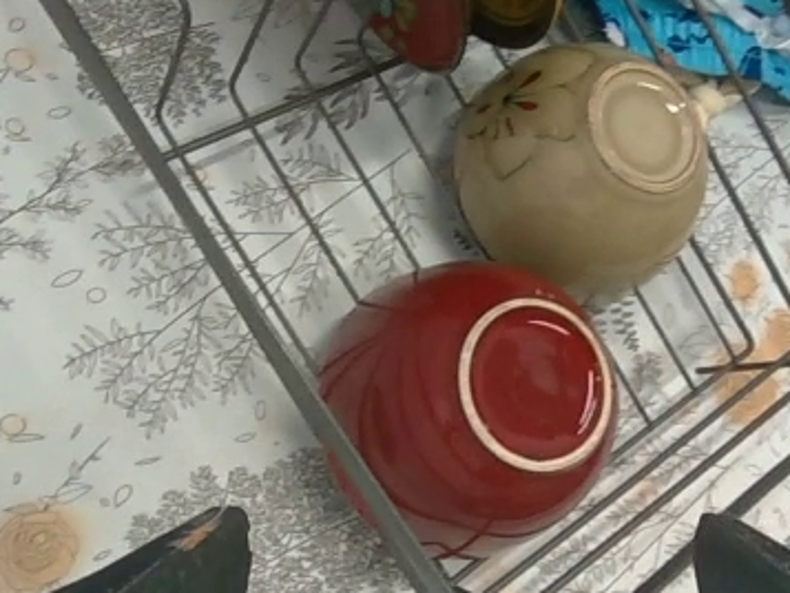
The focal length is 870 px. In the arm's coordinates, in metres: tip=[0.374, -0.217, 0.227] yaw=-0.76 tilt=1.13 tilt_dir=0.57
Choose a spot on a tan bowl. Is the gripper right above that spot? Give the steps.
Tan bowl: at (580, 151)
Spot straight below the gripper: (236, 564)
Gap right in the image ~ 0.099 m
Gap up in the image ~ 0.151 m
Image right, in the arm's axes = (cos(yaw), sin(yaw)) = (cos(-0.76), sin(-0.76)) = (0.725, -0.689)
Image up, in the arm's axes = (-sin(yaw), cos(yaw)) = (0.689, 0.725)
Move = gap right * image right + gap up * image up = 0.099 * (0.725, -0.689) + 0.151 * (0.689, 0.725) = (0.176, 0.041) m
Goal = tip + move = (0.374, -0.217) + (0.176, 0.041) = (0.550, -0.176) m
Distance to move = sqrt(0.176**2 + 0.041**2) = 0.181 m
Lined up (within 0.02 m)? 0.181 >= 0.02, so no
